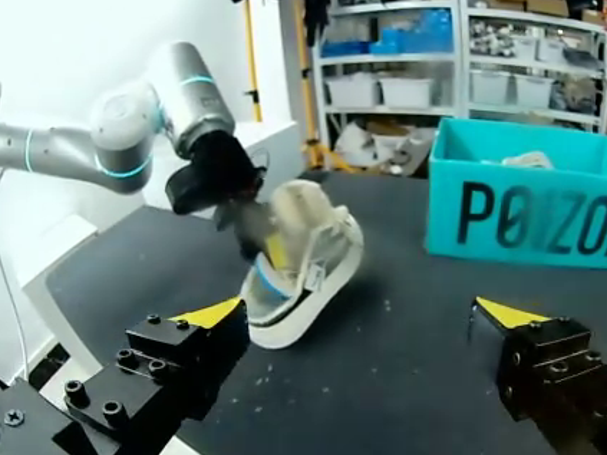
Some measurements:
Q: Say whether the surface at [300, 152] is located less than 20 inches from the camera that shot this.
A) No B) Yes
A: A
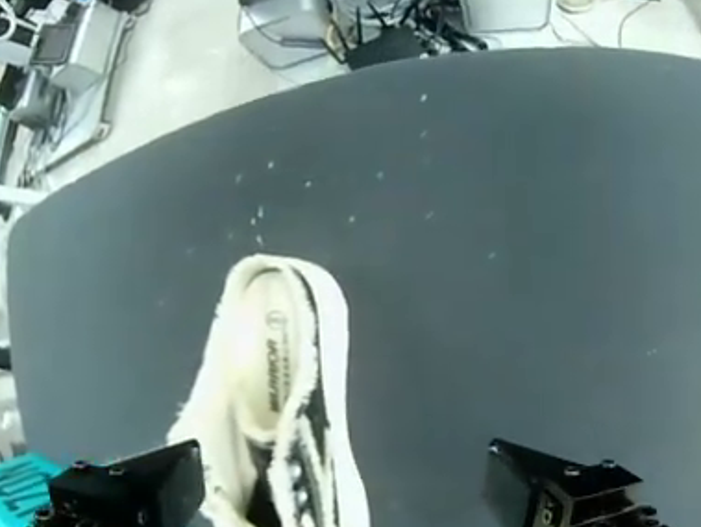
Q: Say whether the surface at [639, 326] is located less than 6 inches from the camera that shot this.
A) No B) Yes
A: A
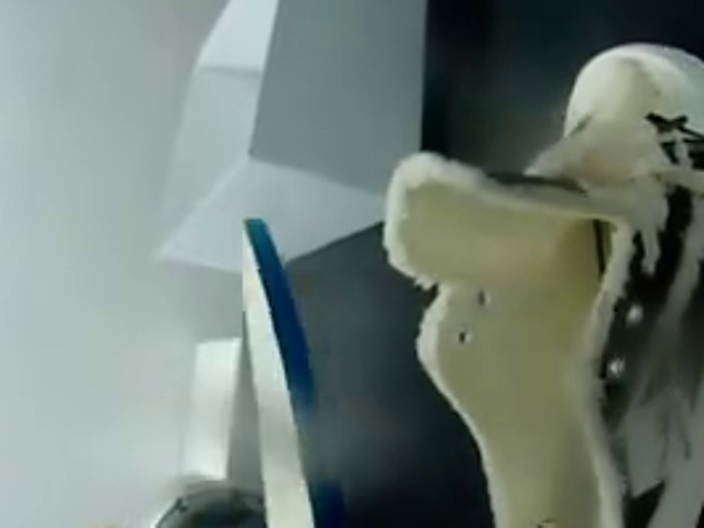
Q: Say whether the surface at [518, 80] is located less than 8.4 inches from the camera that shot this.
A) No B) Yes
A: A
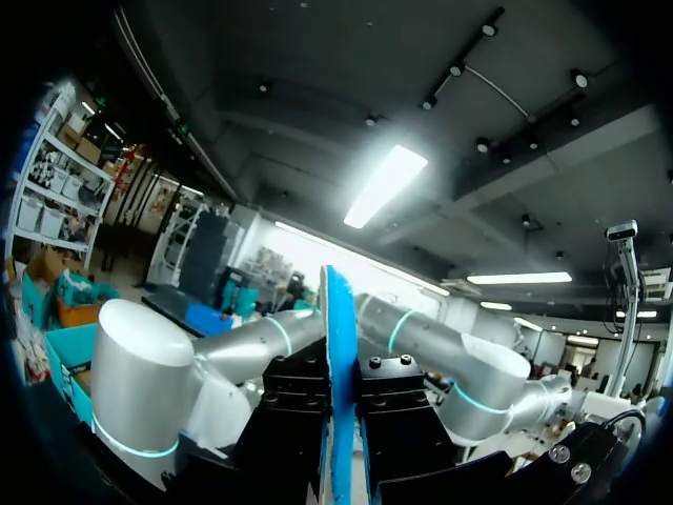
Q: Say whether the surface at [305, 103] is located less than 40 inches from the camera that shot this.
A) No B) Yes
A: A
